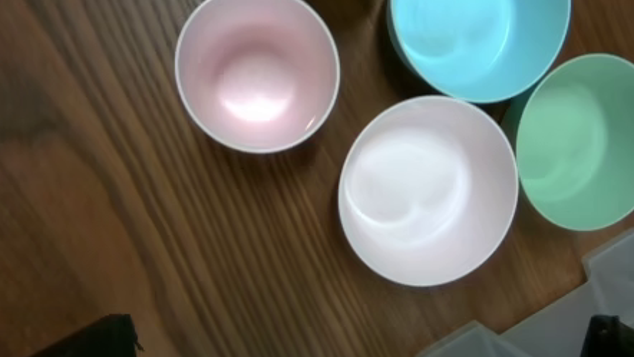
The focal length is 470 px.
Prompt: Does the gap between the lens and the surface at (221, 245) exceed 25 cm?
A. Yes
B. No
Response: A.

